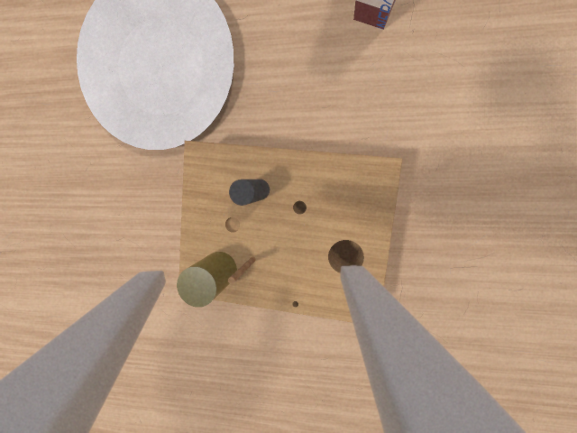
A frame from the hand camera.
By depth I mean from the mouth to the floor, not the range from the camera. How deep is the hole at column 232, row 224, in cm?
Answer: 0.5
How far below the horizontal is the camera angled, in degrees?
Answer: 78
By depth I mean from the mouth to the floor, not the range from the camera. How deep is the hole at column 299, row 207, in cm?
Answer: 1.7
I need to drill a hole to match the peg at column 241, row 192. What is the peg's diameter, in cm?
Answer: 1.5
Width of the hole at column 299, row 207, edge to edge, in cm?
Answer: 1.0
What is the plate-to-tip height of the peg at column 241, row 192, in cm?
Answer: 4.1
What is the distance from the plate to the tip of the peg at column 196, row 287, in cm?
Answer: 3.9
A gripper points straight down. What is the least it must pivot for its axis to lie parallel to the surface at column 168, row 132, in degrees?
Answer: 74
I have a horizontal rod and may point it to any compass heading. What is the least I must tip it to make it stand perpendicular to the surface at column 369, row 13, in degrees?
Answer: 0
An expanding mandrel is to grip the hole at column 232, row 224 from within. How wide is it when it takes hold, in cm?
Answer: 1.1
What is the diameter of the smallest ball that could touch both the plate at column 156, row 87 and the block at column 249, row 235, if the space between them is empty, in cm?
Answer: 1.0
